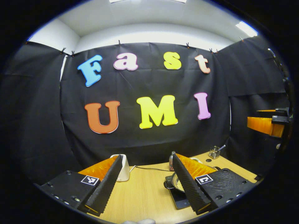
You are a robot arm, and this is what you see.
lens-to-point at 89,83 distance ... 74 centimetres
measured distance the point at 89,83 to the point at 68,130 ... 52 centimetres
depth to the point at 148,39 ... 86 centimetres
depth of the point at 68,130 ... 67 centimetres
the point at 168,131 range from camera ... 82 centimetres
